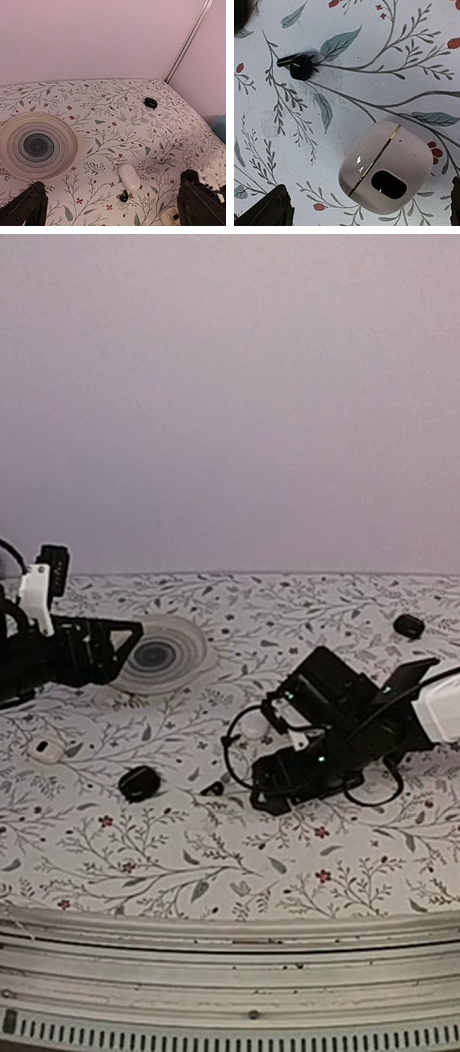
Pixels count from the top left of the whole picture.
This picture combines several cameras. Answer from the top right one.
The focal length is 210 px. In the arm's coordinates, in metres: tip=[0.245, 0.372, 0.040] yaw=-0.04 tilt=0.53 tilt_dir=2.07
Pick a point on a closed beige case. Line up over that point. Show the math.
Closed beige case: pixel (385, 167)
Spot straight below the gripper: (374, 189)
Gap right in the picture ≈ 0.005 m
Gap up in the picture ≈ 0.013 m
Picture right, in the arm's axes = (cos(yaw), sin(yaw)) = (cos(-0.04), sin(-0.04)) = (0.999, -0.040)
Picture up, in the arm's axes = (-sin(yaw), cos(yaw)) = (0.040, 0.999)
Move = gap right × picture right + gap up × picture up = 0.005 × (0.999, -0.040) + 0.013 × (0.040, 0.999) = (0.006, 0.013) m
Target = tip + move = (0.245, 0.372) + (0.006, 0.013) = (0.251, 0.385) m
Length of the move = √(0.006² + 0.013²) = 0.014 m
Lined up to begin with (within 0.02 m)? 0.014 < 0.02, so yes
